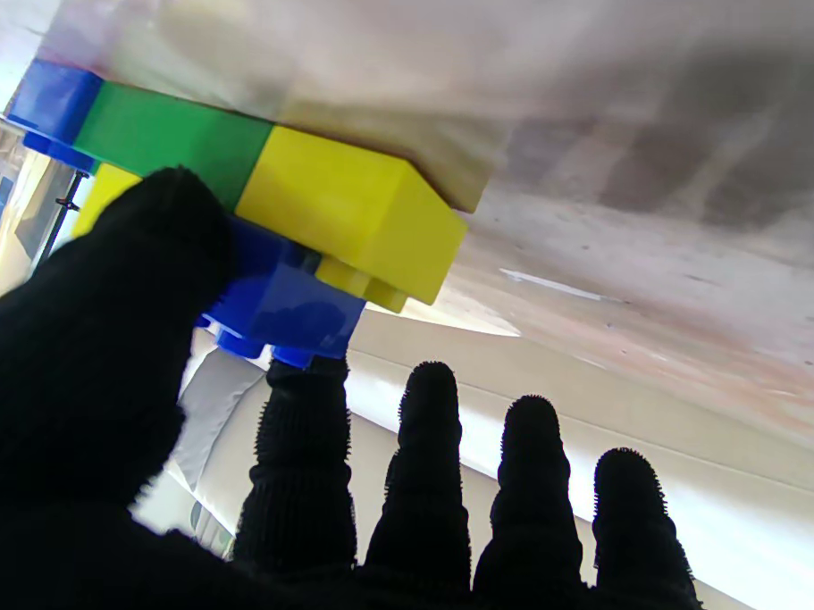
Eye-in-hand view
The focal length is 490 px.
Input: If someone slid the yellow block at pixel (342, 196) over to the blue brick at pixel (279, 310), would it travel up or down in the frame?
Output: down
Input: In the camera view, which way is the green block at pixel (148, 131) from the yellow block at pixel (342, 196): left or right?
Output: left
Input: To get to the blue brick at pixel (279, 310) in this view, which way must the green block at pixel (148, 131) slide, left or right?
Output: right
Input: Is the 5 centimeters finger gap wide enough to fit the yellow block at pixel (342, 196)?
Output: yes
